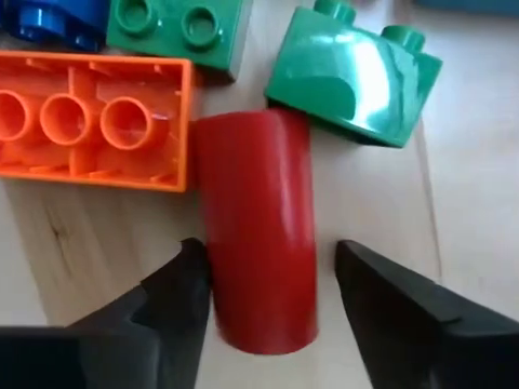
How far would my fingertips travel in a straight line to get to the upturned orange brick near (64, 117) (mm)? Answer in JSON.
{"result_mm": 71}
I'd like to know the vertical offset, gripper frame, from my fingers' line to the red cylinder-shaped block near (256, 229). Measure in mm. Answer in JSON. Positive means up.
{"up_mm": 20}
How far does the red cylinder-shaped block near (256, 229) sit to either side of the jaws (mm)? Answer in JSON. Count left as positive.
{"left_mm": 7}
